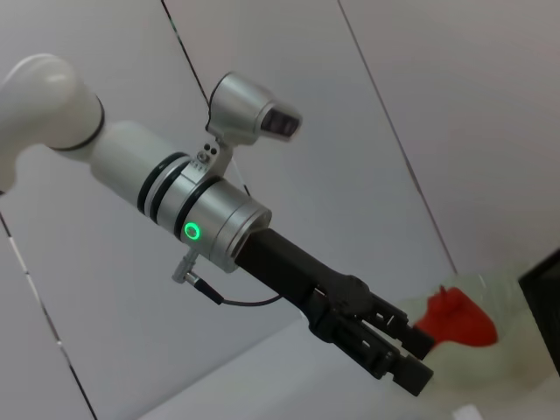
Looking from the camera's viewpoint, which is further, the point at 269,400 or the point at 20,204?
the point at 20,204

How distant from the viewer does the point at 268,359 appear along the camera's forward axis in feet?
2.797

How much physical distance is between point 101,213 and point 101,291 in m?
0.130

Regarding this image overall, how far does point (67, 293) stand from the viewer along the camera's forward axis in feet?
2.814

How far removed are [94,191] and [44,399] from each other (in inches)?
13.22

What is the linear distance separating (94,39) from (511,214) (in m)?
0.720

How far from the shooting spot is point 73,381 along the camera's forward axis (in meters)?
0.851

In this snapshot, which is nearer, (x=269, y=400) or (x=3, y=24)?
(x=269, y=400)

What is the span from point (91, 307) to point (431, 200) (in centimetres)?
56.4

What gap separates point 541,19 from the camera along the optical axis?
1.674ft

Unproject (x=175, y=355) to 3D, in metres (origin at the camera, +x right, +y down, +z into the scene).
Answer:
(-0.190, 0.248, 0.914)

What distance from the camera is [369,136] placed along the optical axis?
2.404 ft

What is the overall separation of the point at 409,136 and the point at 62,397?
2.170ft

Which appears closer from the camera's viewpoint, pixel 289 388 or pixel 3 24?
pixel 289 388

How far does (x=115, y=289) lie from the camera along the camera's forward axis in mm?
888

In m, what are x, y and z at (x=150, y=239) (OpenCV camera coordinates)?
(-0.234, 0.049, 0.920)

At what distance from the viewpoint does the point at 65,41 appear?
2.925 ft

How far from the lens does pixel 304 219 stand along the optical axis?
911 mm

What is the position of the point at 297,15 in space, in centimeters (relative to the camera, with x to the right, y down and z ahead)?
(1.7, -27.8, 75.5)

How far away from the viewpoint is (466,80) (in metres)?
0.592

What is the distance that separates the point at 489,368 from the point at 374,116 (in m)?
0.365
